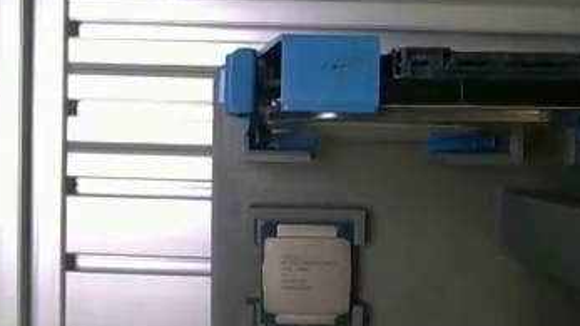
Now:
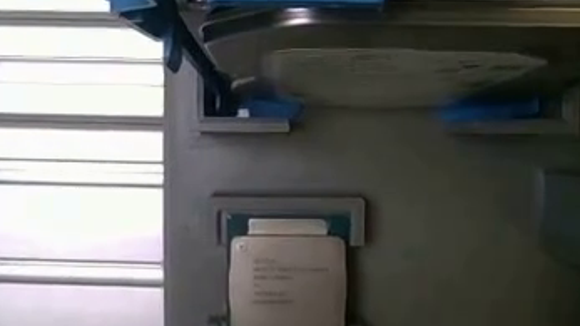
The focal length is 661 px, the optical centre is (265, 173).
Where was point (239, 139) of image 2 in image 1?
[272, 165]
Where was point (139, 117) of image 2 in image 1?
[193, 146]
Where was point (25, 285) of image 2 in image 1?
[102, 274]
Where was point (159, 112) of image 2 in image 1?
[209, 142]
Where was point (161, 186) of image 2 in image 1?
[209, 199]
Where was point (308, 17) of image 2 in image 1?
[333, 115]
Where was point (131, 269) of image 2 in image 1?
[184, 262]
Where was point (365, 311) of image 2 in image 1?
[365, 295]
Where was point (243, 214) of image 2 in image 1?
[273, 221]
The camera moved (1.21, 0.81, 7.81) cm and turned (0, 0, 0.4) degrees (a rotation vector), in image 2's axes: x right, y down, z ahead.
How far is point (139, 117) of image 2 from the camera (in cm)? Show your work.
Same point in image 1: (193, 146)
Lens distortion: small
Corrected for the turn = (193, 146) rotated by (0, 0, -0.4) degrees = (193, 147)
Disparity in x = 193 - 139 = 54 px
Pixels from centre = 193 - 265 = -72 px
Depth = (focal length * move right - pixels from centre * move ahead) / disparity = (661 * 1.21 - (-72) * 7.81) / 54 = (799.81 - (-562.32)) / 54 = 1362.13 / 54 = 25.2 cm
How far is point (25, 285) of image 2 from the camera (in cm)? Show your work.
Same point in image 1: (102, 274)
Lens distortion: small
Corrected for the turn = (102, 274) rotated by (0, 0, -0.4) degrees = (103, 275)
Disparity in x = 103 - 25 = 78 px
Pixels from centre = 103 - 265 = -162 px
Depth = (focal length * move right - pixels from centre * move ahead) / disparity = (661 * 1.21 - (-162) * 7.81) / 78 = (799.81 - (-1265.22)) / 78 = 2065.03 / 78 = 26.5 cm
